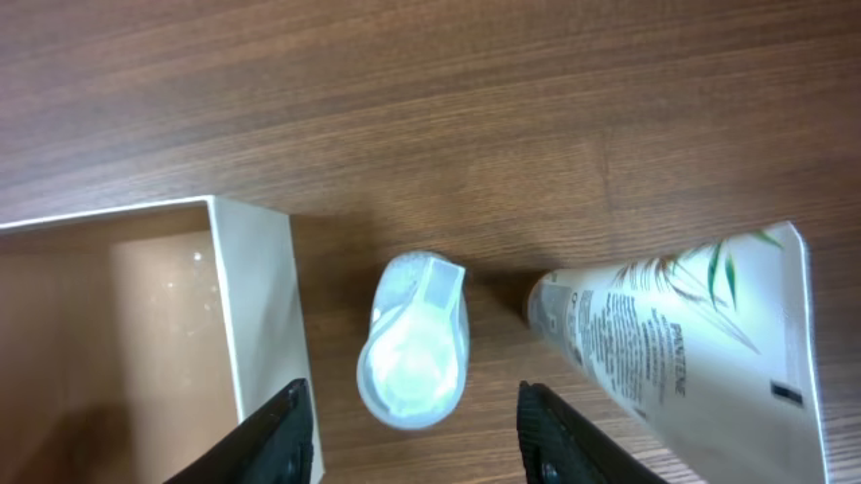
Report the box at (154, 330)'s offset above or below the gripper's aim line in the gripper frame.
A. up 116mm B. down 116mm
B. down 116mm
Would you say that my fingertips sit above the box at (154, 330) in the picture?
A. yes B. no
B. no
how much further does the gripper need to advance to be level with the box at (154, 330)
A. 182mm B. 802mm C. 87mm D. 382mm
A. 182mm
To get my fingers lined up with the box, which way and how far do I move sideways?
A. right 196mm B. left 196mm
B. left 196mm
